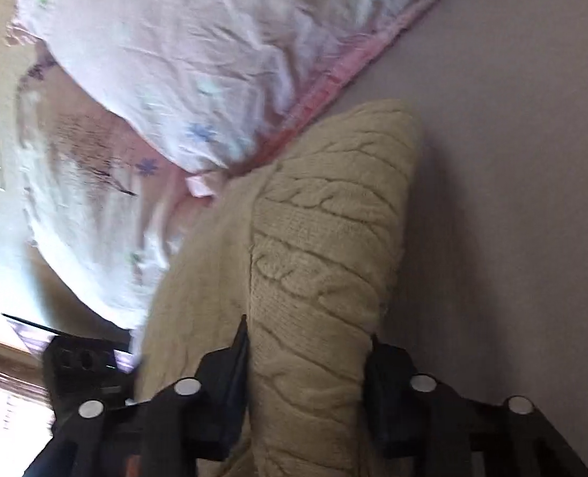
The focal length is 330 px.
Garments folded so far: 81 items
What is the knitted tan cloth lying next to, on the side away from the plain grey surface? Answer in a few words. The floral pillows
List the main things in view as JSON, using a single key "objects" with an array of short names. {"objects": ["tan knitted cloth", "floral pillows", "grey sheet", "black gripper"]}
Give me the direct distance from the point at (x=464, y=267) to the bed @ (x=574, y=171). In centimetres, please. 5.6
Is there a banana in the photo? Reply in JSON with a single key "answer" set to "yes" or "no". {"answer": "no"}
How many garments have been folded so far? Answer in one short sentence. So far, 81 items have been folded.
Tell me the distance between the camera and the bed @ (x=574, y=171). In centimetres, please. 8.0
